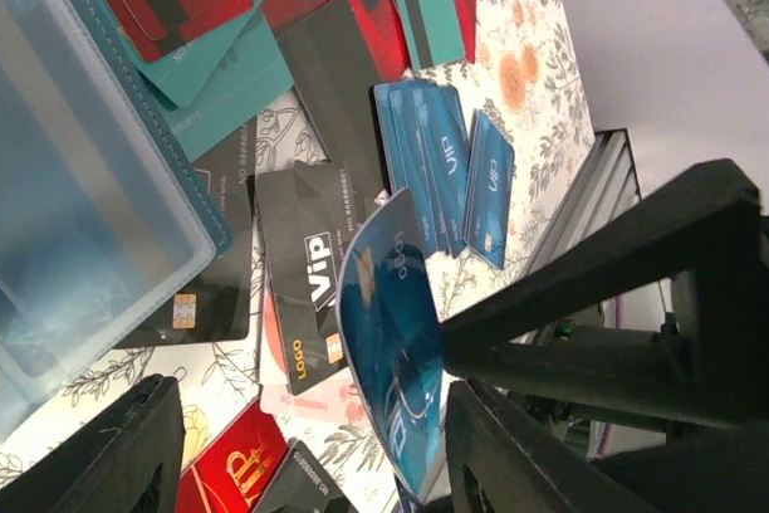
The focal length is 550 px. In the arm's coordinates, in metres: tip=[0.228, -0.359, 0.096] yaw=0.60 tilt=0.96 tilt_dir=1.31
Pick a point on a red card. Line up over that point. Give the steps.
Red card: at (224, 482)
Where the gripper would land: (92, 359)
Offset right in the image ~ 0.048 m
Offset up in the image ~ -0.046 m
Image right, in the arm's axes = (cos(yaw), sin(yaw)) = (cos(0.60), sin(0.60)) = (0.825, 0.565)
Image up, in the arm's axes = (-sin(yaw), cos(yaw)) = (-0.565, 0.825)
Move = offset right * image right + offset up * image up = 0.048 * (0.825, 0.565) + (-0.046) * (-0.565, 0.825) = (0.066, -0.011) m
Goal = tip + move = (0.228, -0.359) + (0.066, -0.011) = (0.294, -0.370) m
Length of the move = sqrt(0.066**2 + (-0.011)**2) = 0.067 m
Lined up already (within 0.02 m)? 0.067 >= 0.02, so no
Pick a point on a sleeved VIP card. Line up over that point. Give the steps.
Sleeved VIP card: at (305, 195)
Where the gripper would land: (92, 359)
Offset right in the image ~ 0.084 m
Offset up in the image ~ 0.055 m
Image right, in the arm's axes = (cos(yaw), sin(yaw)) = (cos(0.60), sin(0.60)) = (0.825, 0.565)
Image up, in the arm's axes = (-sin(yaw), cos(yaw)) = (-0.565, 0.825)
Move = offset right * image right + offset up * image up = 0.084 * (0.825, 0.565) + 0.055 * (-0.565, 0.825) = (0.038, 0.093) m
Goal = tip + move = (0.228, -0.359) + (0.038, 0.093) = (0.266, -0.266) m
Length of the move = sqrt(0.038**2 + 0.093**2) = 0.100 m
Lined up already (within 0.02 m)? 0.100 >= 0.02, so no
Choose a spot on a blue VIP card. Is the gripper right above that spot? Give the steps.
Blue VIP card: at (490, 179)
Where the gripper would land: (92, 359)
Offset right in the image ~ 0.245 m
Offset up in the image ~ 0.082 m
Image right, in the arm's axes = (cos(yaw), sin(yaw)) = (cos(0.60), sin(0.60)) = (0.825, 0.565)
Image up, in the arm's axes = (-sin(yaw), cos(yaw)) = (-0.565, 0.825)
Move = offset right * image right + offset up * image up = 0.245 * (0.825, 0.565) + 0.082 * (-0.565, 0.825) = (0.156, 0.206) m
Goal = tip + move = (0.228, -0.359) + (0.156, 0.206) = (0.384, -0.153) m
Length of the move = sqrt(0.156**2 + 0.206**2) = 0.258 m
Lined up (within 0.02 m)? 0.258 >= 0.02, so no
